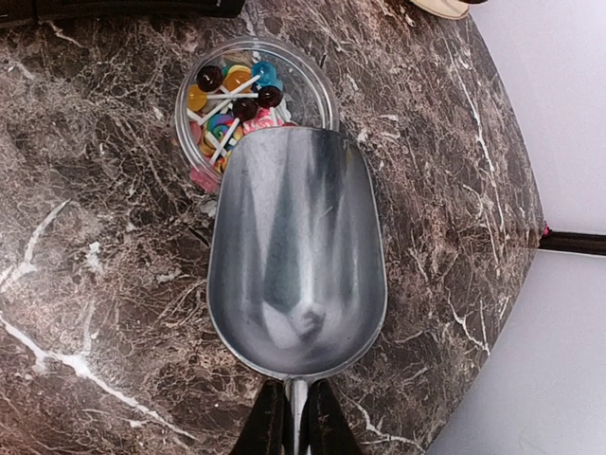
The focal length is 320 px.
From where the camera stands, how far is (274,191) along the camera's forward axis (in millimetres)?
128

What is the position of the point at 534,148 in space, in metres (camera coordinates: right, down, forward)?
(0.421, -0.139, 0.449)

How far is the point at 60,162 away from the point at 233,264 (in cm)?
13.1

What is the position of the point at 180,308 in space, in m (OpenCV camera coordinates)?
(-0.072, 0.051, 0.192)

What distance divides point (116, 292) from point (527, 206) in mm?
575

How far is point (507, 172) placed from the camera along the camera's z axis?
15.66 inches

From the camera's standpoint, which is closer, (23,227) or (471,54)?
(23,227)

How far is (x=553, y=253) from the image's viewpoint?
51.5 cm

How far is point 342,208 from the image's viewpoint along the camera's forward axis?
12.5cm

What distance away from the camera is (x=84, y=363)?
0.527 feet

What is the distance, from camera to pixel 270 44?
0.205 metres

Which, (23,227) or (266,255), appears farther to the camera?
(23,227)

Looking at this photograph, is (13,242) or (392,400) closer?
(13,242)

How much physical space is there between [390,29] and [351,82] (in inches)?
3.61

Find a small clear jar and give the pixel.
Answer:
(317, 85)

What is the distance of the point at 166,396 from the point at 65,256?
0.112m

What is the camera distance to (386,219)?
274mm

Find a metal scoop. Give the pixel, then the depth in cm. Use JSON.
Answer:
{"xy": [295, 256], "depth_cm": 11.8}

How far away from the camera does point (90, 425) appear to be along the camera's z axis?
160 millimetres
